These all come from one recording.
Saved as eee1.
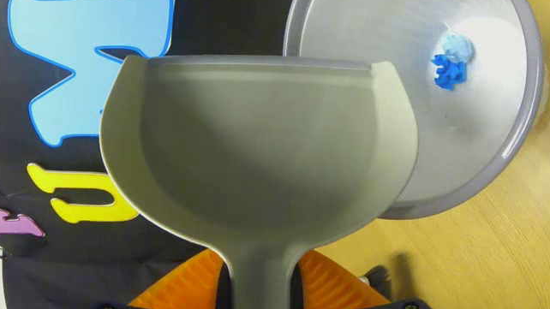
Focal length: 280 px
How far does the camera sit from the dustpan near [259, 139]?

15.0 centimeters

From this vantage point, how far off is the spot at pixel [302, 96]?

15.3 centimeters

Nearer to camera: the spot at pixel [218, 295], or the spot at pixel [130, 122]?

the spot at pixel [218, 295]

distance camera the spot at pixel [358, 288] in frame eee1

9.8 centimeters

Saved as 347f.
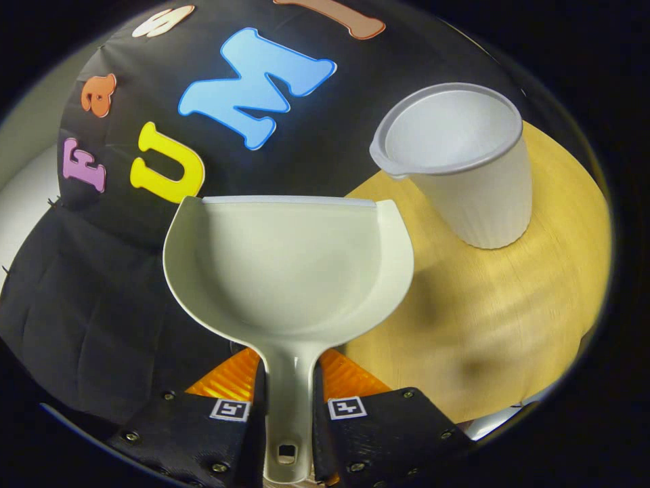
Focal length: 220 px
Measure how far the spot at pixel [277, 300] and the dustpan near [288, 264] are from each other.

3.4 centimeters

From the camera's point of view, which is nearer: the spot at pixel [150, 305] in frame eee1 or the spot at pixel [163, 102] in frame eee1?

the spot at pixel [150, 305] in frame eee1

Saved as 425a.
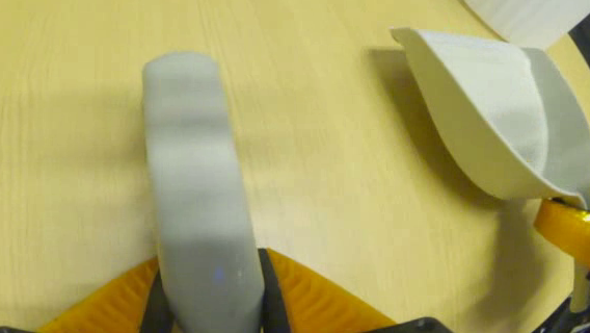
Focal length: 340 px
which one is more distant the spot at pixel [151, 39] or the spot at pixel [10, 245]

the spot at pixel [151, 39]

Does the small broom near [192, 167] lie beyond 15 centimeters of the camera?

nope

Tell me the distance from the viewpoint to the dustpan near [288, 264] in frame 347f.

17.1 centimeters

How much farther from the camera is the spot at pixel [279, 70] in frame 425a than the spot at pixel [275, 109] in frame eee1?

7.1 centimeters

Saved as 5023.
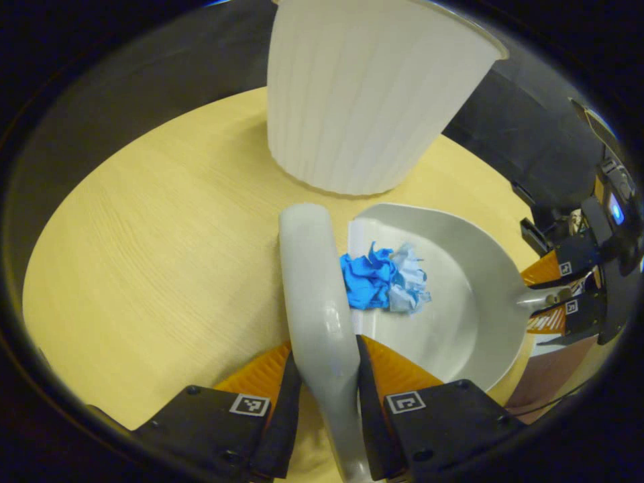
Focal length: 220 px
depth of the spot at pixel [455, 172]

34.5 centimeters

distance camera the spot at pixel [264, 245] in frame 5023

20.8 centimeters

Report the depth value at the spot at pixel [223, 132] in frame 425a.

12.9 centimeters

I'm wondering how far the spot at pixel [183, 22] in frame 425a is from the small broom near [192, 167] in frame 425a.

15.3 centimeters

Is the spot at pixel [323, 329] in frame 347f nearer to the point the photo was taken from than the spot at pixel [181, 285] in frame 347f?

nope

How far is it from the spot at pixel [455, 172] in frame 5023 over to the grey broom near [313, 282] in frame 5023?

39.1 centimeters

